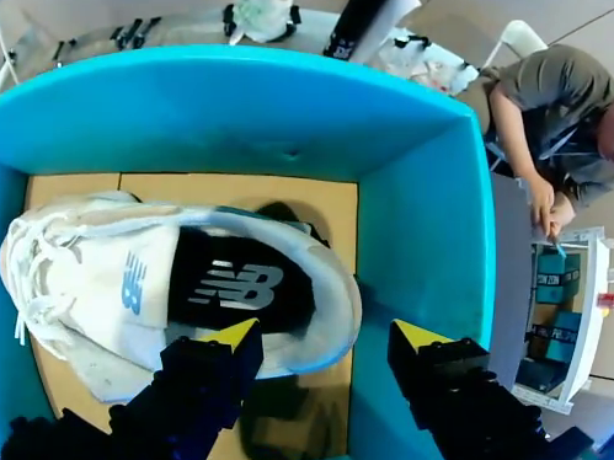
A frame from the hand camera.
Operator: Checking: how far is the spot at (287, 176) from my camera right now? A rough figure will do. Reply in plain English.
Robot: In camera coordinates, the spot at (287, 176) has a depth of 21 centimeters.
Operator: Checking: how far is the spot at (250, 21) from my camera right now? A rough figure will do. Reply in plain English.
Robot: In camera coordinates, the spot at (250, 21) has a depth of 90 centimeters.
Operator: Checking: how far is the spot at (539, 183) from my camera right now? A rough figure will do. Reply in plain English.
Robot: In camera coordinates, the spot at (539, 183) has a depth of 43 centimeters.
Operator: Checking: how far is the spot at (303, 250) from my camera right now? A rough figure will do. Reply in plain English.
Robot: In camera coordinates, the spot at (303, 250) has a depth of 11 centimeters.
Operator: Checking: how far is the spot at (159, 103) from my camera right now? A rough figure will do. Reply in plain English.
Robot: In camera coordinates, the spot at (159, 103) has a depth of 9 centimeters.
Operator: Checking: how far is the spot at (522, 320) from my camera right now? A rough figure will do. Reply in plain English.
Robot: In camera coordinates, the spot at (522, 320) has a depth of 28 centimeters.
